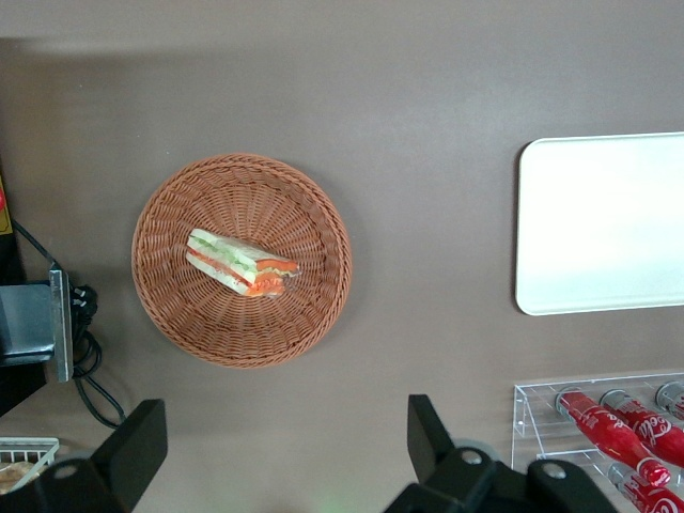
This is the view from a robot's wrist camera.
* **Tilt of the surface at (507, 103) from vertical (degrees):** 90
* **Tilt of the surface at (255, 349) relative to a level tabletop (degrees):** 52
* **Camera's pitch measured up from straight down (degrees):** 9
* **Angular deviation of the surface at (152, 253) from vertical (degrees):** 38
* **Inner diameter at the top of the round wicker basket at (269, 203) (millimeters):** 271
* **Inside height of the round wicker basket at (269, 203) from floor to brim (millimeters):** 45
